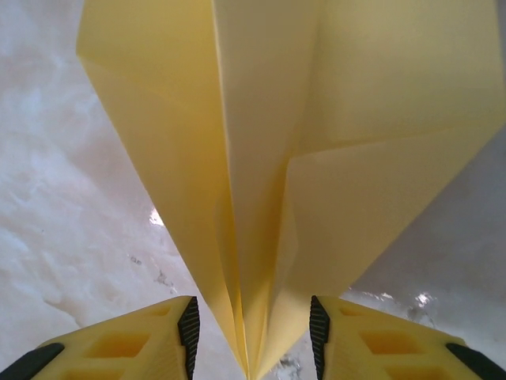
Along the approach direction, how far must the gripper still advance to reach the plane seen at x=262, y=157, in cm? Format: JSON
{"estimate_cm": 3.7}
